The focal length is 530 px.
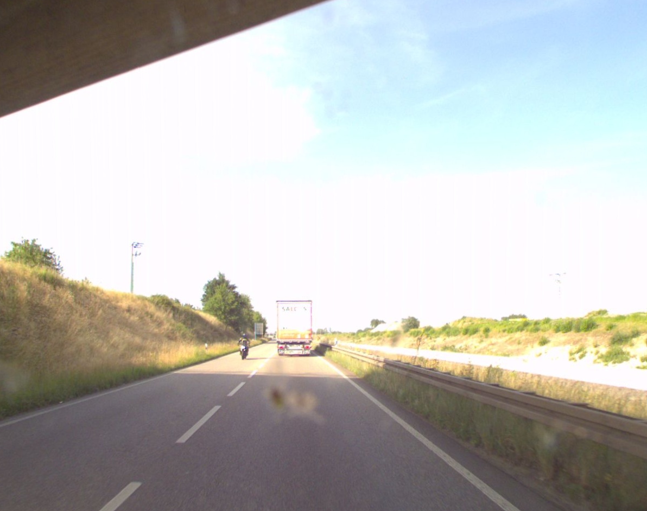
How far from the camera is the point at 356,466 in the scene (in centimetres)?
591

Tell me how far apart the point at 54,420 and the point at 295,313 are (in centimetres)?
2785

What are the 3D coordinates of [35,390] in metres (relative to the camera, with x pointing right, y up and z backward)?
(-6.77, -3.09, -11.59)

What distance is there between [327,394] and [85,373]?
23.8ft

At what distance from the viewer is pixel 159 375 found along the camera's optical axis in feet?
69.0

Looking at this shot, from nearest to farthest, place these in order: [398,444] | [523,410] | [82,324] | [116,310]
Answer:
[523,410]
[398,444]
[82,324]
[116,310]

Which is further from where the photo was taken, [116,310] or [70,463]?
[116,310]

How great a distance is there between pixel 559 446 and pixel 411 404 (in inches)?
197

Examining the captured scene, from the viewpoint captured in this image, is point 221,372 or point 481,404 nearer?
point 481,404

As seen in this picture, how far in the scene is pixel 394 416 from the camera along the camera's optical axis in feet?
31.8

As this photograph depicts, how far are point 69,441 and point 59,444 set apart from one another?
188 mm

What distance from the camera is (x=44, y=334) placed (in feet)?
65.3

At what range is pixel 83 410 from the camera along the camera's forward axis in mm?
10678

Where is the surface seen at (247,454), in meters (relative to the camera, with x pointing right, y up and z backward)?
(-0.99, -2.53, -6.43)

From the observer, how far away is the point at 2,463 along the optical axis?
596cm

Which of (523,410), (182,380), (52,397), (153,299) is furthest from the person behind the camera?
(153,299)

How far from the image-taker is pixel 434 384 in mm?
10773

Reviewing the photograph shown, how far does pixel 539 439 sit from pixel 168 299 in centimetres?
5940

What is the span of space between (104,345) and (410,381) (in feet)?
55.5

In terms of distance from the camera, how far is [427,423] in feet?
28.9

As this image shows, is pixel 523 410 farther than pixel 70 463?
Yes

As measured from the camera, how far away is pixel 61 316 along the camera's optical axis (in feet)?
84.1

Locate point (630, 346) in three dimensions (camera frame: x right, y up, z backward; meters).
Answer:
(42.27, -12.74, -74.76)
